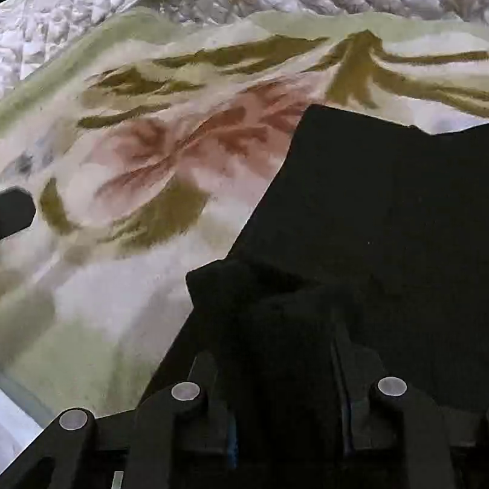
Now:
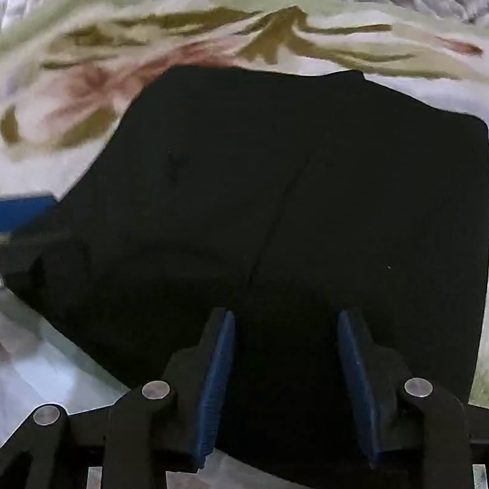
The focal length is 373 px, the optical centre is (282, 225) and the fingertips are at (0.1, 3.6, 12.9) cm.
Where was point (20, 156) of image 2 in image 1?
[80, 254]
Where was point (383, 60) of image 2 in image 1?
out of view
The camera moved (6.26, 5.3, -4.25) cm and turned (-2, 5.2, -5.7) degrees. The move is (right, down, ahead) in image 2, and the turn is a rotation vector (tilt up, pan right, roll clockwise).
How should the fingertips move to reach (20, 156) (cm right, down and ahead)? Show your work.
Match in image 1: (80, 254)
Lens distortion: too large to triangulate
Estimated depth ≈ 24.1 cm
Right of the camera ≈ -21.0 cm
Down from the camera ≈ -5.5 cm
Offset = (right, down, depth) − fingertips = (-21.0, -5.5, 24.1) − (0.1, 3.6, 12.9) = (-21.1, -9.1, 11.2) cm
Between the fingers? no
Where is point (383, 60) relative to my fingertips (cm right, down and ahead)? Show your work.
Match in image 1: out of view, so can't triangulate
Estimated depth ≈ 28.7 cm
Right of the camera ≈ 8.6 cm
Down from the camera ≈ -14.0 cm
Offset = (right, down, depth) − fingertips = (8.6, -14.0, 28.7) − (0.1, 3.6, 12.9) = (8.5, -17.6, 15.8) cm
Between the fingers? no
